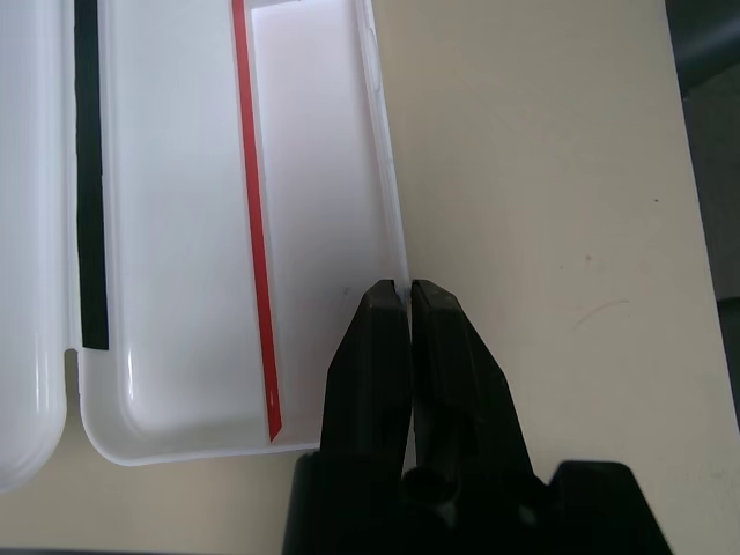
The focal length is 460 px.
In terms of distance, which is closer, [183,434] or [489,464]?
[489,464]

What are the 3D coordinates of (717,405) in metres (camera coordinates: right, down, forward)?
(0.087, 0.031, 0.112)

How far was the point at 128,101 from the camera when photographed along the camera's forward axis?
140mm

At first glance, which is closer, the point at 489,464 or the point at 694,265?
the point at 489,464

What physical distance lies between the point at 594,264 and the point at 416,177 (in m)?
0.054

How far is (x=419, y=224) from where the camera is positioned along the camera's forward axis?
12.9 centimetres

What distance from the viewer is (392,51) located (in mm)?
136

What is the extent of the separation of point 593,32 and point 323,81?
77mm

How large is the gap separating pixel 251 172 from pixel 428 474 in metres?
0.101

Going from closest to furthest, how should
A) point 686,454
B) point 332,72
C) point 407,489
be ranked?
point 407,489 < point 686,454 < point 332,72

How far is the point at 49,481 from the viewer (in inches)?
5.46

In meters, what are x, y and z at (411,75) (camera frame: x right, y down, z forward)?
(0.013, -0.060, 0.134)

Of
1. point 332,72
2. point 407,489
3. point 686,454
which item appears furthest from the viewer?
point 332,72

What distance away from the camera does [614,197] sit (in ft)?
0.397

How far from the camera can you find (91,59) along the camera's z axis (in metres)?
0.137

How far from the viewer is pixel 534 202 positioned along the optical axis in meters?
0.125

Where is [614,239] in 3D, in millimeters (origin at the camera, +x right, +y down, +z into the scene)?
(65, -11, 120)

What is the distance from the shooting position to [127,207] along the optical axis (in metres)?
0.129

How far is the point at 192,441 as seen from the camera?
0.116 m

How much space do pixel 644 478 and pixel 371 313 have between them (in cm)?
8.3

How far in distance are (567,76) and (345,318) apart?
9.1cm

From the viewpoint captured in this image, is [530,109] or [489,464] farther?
[530,109]

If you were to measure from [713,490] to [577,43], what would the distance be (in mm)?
122
